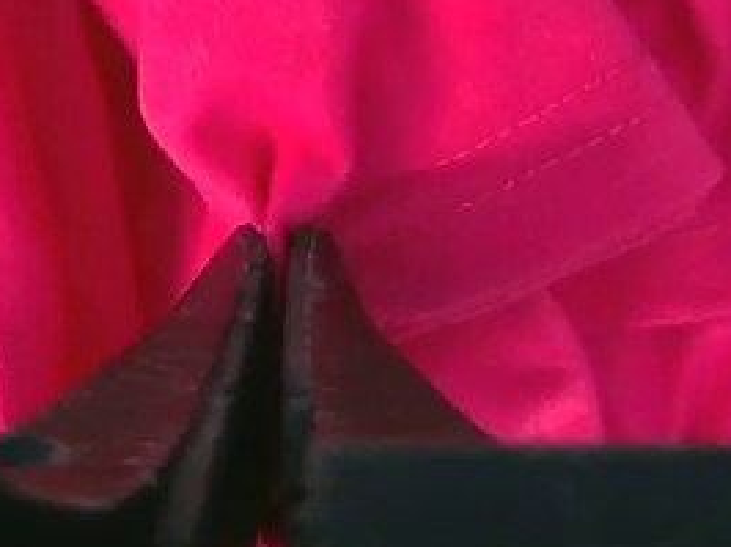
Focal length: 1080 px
> Which is the more distant of the spot at pixel (x=696, y=281) and the spot at pixel (x=342, y=114)?
the spot at pixel (x=696, y=281)
> Which is the more distant of the spot at pixel (x=605, y=421) and the spot at pixel (x=405, y=410)?
the spot at pixel (x=605, y=421)
> Which is the more distant of the spot at pixel (x=232, y=309) and the spot at pixel (x=570, y=6)?
the spot at pixel (x=570, y=6)
> Compute the depth of the spot at pixel (x=702, y=218) in camera coordinates. (Unit: centimetres)
16.5 cm
> The spot at pixel (x=605, y=421) from the spot at pixel (x=702, y=218), distance (centimetres)?
3.8 cm
